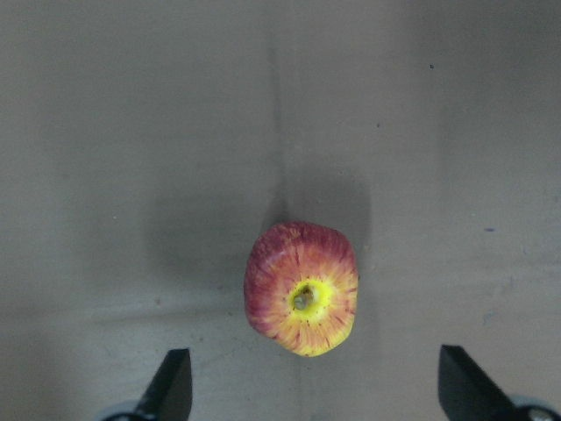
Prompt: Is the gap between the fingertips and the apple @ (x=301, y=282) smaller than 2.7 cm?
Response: no

